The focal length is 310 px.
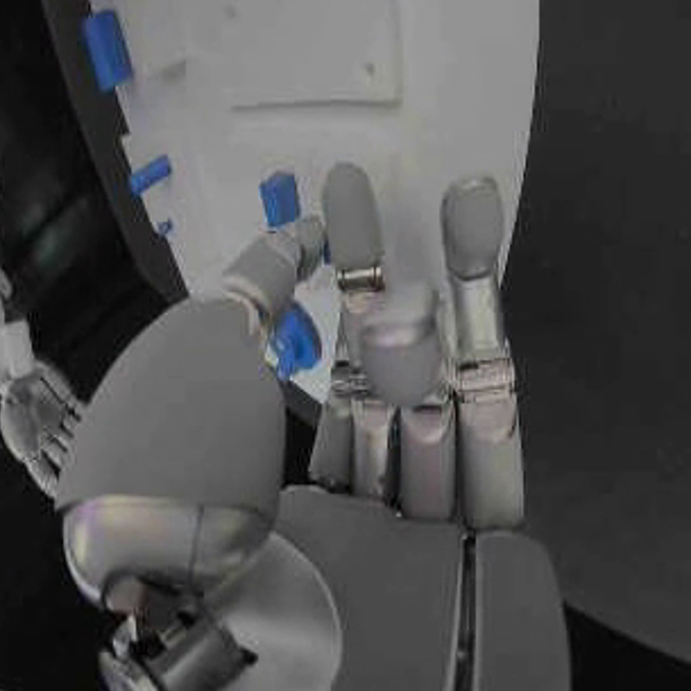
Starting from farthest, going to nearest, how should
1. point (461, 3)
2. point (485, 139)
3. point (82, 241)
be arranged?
point (82, 241)
point (485, 139)
point (461, 3)

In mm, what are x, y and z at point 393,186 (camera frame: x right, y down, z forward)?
(23, -58, 134)

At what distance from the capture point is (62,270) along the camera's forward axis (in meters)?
0.919

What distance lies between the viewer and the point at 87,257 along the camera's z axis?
38.44 inches

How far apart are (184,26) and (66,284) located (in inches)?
54.03

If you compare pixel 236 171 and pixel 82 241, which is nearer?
pixel 236 171

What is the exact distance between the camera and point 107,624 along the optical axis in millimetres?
517

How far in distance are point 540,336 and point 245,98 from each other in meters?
0.185

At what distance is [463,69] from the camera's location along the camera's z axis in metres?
0.089

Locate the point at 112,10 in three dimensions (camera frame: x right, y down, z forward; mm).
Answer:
(-203, -243, 155)

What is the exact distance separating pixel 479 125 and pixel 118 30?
12.02 inches

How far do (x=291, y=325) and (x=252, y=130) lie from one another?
0.118 m

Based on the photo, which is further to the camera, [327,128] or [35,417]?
[35,417]

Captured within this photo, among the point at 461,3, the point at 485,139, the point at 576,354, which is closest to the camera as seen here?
the point at 461,3

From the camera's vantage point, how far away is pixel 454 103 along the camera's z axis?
9.8cm

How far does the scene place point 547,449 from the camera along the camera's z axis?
17.8 cm

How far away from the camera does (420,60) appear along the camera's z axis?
0.094m

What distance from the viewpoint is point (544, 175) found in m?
0.097

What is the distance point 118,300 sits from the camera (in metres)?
1.207

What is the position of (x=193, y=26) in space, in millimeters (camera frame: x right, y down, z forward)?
(-87, -155, 130)

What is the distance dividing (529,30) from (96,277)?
5.093 ft

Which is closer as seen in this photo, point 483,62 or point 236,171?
point 483,62

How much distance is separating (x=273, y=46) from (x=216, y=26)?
0.046m
